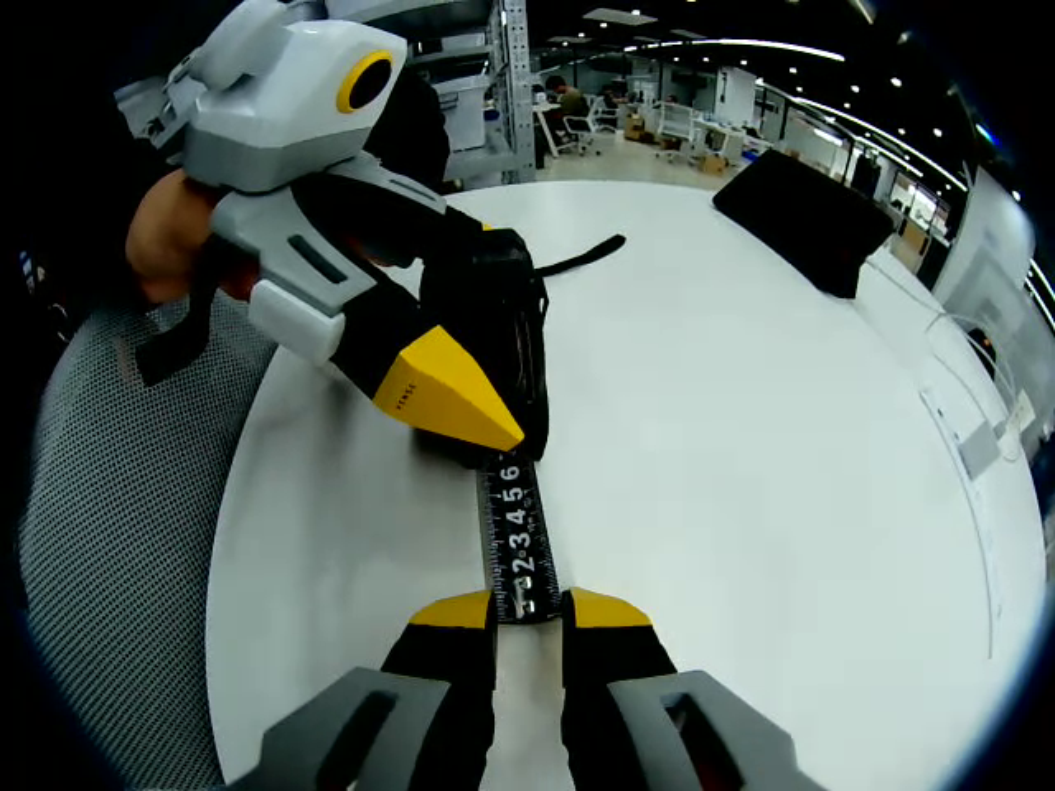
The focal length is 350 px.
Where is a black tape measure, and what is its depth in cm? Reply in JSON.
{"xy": [525, 585], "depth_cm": 10.8}
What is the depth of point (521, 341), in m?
0.127
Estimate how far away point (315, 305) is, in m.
0.084
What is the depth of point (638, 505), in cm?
14.9
